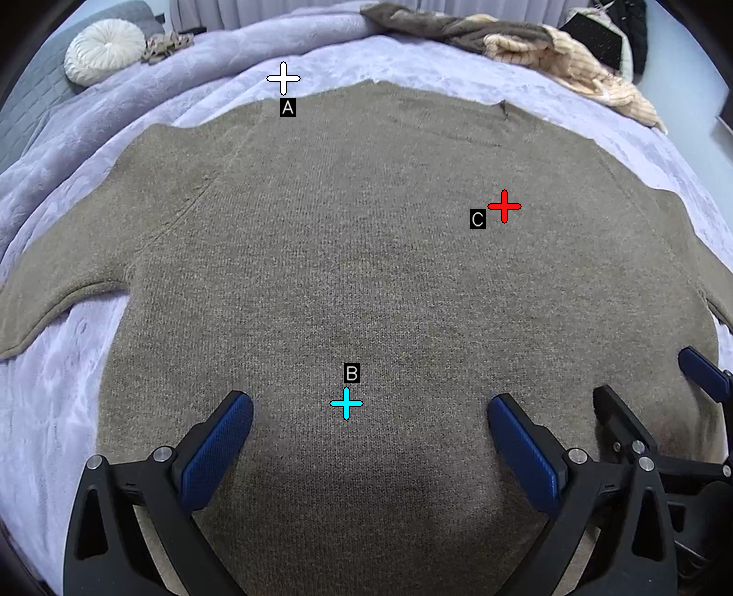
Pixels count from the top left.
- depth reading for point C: 14.5 cm
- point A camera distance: 21.6 cm
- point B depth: 10.2 cm
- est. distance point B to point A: 29.8 cm
